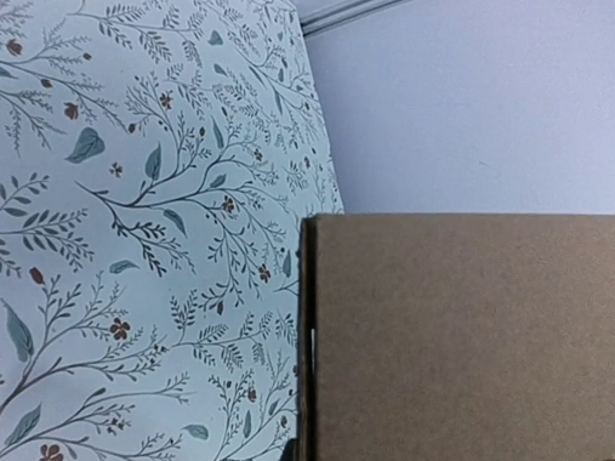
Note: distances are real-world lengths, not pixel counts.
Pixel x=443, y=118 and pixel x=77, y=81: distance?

55.2 cm

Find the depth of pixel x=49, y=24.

20.9 cm

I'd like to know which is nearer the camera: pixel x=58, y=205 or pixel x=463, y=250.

pixel x=463, y=250

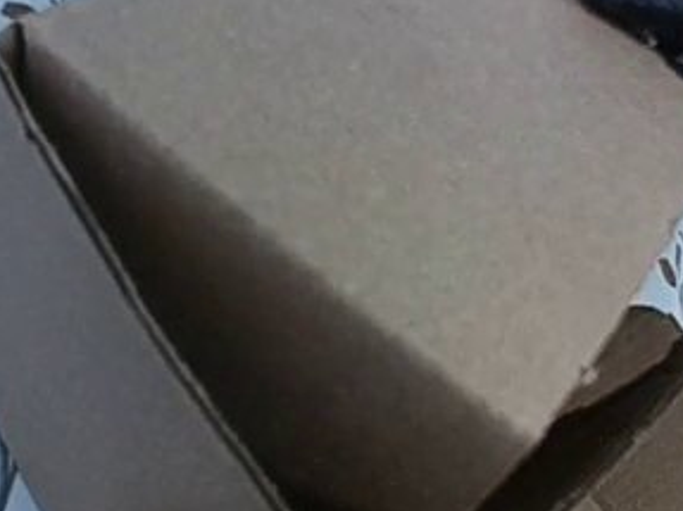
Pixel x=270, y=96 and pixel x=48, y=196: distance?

2.4 cm

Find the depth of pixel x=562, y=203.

7.2 cm

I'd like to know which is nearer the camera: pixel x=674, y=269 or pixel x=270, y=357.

pixel x=270, y=357

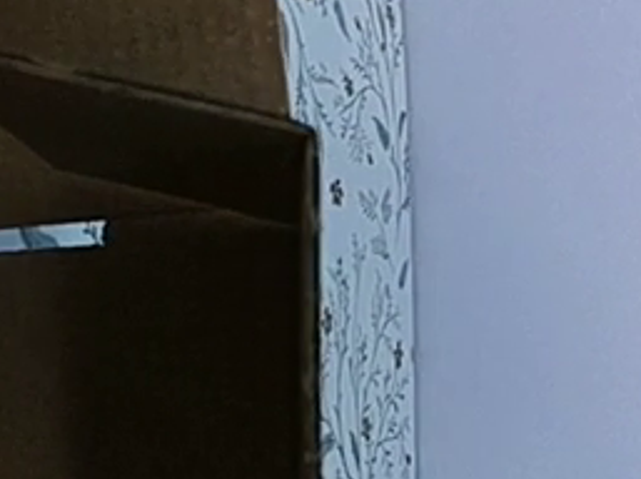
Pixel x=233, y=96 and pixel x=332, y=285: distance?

35.3 cm

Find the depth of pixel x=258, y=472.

12.3 cm

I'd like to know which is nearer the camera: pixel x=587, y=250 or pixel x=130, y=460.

pixel x=130, y=460

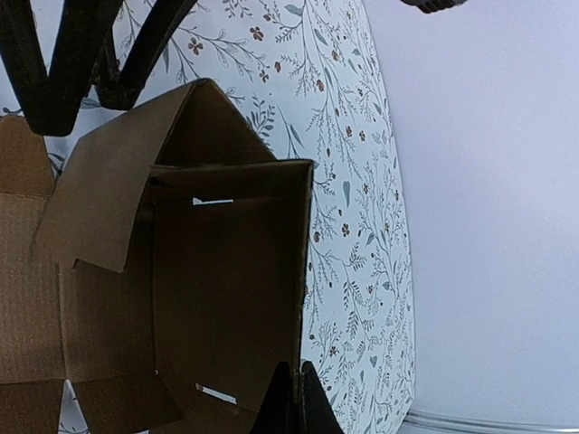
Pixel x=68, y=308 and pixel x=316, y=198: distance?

24.5 cm

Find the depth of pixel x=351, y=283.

36.6 cm

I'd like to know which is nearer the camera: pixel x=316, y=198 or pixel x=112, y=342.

pixel x=112, y=342

